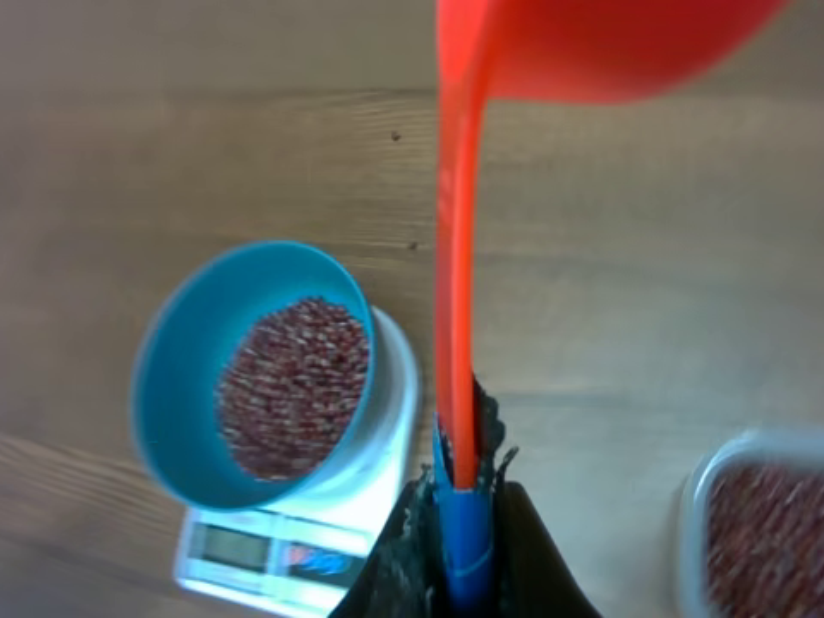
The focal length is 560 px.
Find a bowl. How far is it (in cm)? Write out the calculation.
Position in the image: (268, 273)
Edge pixels: (254, 244), (254, 507)
Size in the image = 507 - 244 = 263 px
True size ≈ 16.7 cm
Distance from the camera = focal length · true size / size in the image = 560 · 16.7 / 263 = 35.6 cm
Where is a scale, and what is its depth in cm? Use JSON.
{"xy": [275, 557], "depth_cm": 38.1}
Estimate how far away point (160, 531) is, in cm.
42.9
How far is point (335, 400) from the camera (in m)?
0.371
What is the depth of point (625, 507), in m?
0.355
